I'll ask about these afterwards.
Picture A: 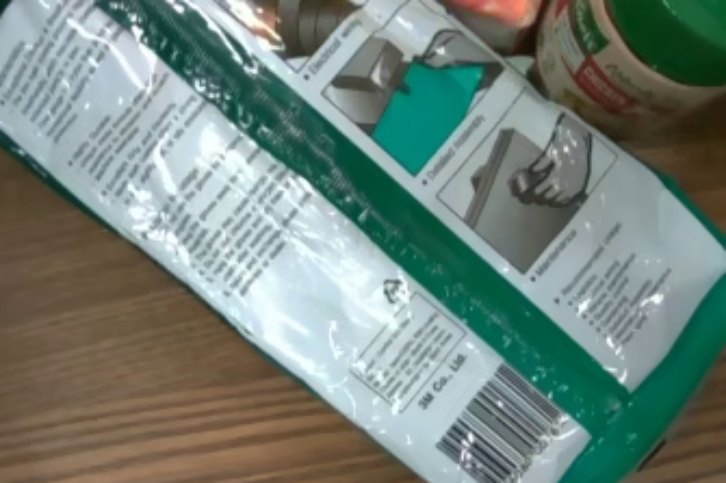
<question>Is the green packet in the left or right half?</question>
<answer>left</answer>
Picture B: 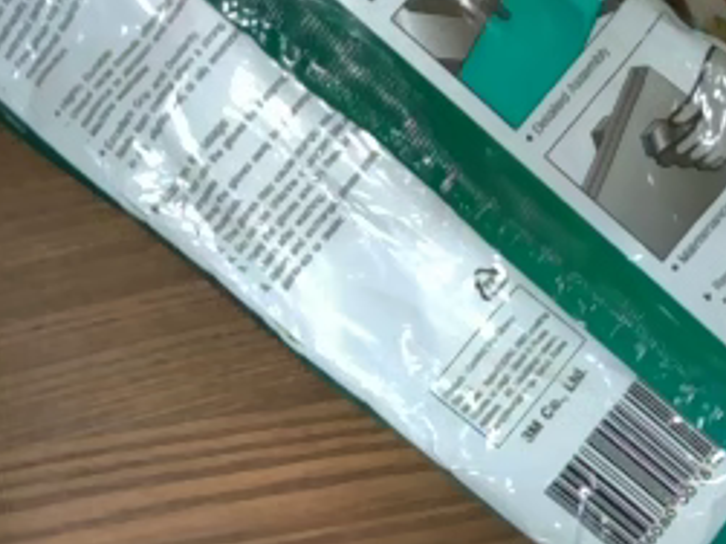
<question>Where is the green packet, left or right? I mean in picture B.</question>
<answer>right</answer>
